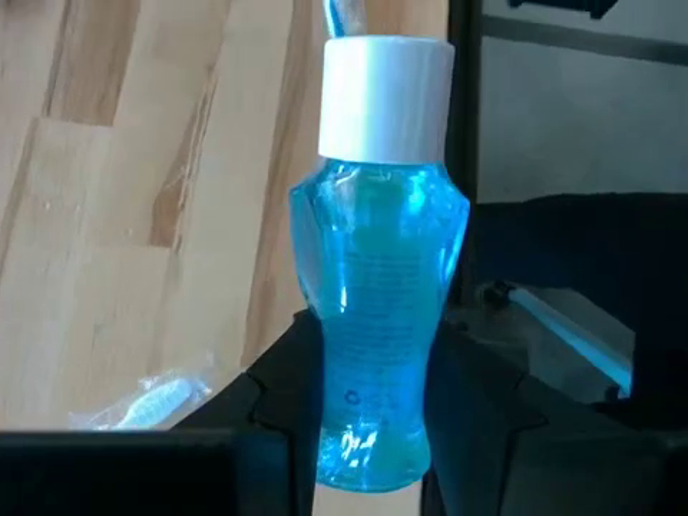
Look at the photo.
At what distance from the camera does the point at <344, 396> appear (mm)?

93

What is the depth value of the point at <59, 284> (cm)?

22.6

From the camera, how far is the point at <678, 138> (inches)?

52.4

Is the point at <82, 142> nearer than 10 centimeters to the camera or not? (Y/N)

N.

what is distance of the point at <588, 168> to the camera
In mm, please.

1265

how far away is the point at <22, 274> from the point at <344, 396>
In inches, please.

8.3

